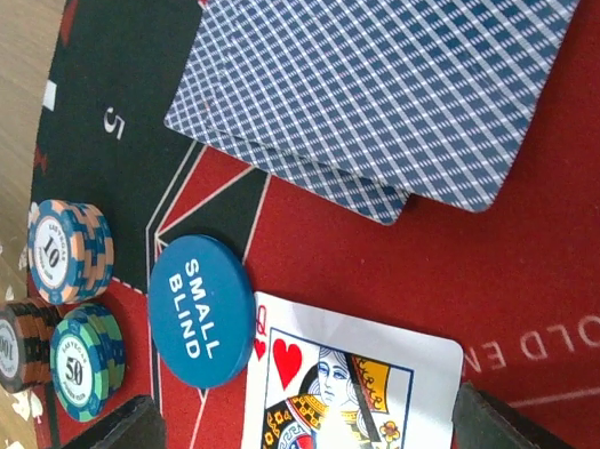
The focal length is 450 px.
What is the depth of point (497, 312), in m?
0.090
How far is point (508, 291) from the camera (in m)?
0.089
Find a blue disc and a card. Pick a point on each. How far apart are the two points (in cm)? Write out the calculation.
Blue disc: at (200, 293), depth ≈ 13.8 cm
Card: at (350, 395), depth ≈ 11.2 cm
Gap in the image plane ≈ 5.0 cm
Depth gap = 13.8 − 11.2 = 2.6 cm
Total distance = √(gap in the image plane² + depth gap²) = √(5.0² + 2.6²) = 5.6 cm
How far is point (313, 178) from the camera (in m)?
0.108
